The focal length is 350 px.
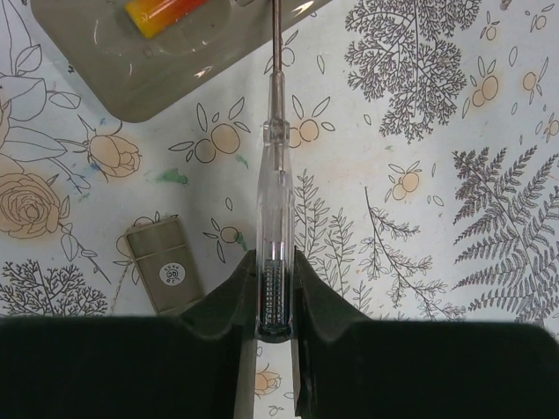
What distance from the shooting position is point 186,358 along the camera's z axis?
40 mm

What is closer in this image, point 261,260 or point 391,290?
point 261,260

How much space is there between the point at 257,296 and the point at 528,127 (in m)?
0.17

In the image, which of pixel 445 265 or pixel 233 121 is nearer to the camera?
pixel 233 121

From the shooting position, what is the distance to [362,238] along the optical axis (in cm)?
17.7

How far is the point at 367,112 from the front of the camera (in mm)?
157

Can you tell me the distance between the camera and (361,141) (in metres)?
0.16

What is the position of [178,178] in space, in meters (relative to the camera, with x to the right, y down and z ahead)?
(-0.042, -0.013, 0.144)

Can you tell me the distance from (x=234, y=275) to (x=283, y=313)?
0.02m

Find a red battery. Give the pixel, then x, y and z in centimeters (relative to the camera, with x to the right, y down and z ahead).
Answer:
(165, 11), at (-3.9, -6.8, 11.8)

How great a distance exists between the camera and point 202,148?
0.14 metres

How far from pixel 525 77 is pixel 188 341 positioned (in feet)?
0.67

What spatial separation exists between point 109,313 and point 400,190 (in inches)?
5.88

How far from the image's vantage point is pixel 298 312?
0.09 meters

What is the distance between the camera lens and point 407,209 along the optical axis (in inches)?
7.03

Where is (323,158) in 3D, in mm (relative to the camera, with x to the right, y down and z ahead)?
(20, -23, 158)

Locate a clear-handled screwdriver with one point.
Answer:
(274, 174)

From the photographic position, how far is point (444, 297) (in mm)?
205

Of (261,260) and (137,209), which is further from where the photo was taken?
(137,209)
